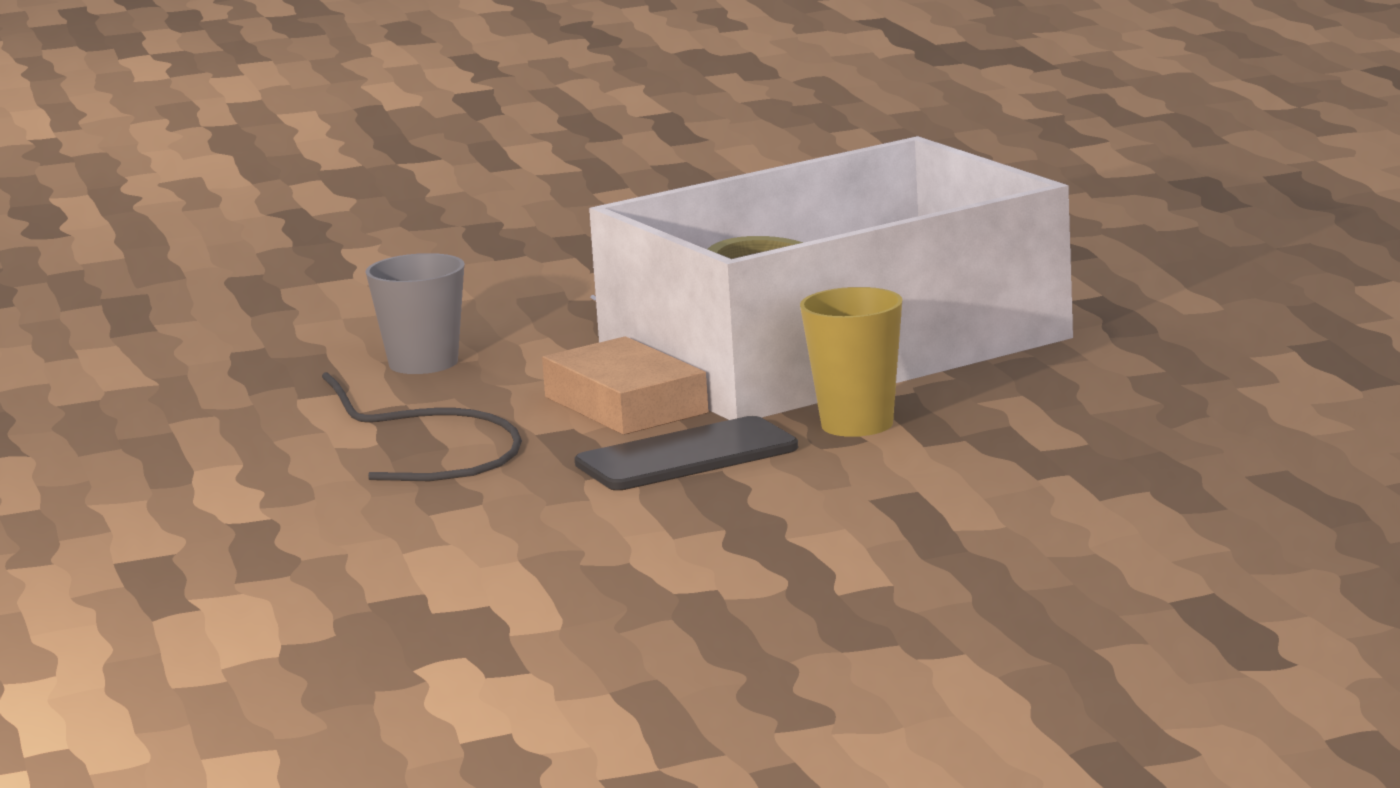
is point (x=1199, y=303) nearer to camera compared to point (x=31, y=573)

no

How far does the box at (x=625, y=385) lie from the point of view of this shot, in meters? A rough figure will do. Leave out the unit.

2.7

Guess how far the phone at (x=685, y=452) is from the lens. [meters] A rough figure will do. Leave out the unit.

2.6

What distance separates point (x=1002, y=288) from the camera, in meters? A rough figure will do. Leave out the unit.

2.8

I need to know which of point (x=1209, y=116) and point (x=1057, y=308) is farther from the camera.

point (x=1209, y=116)

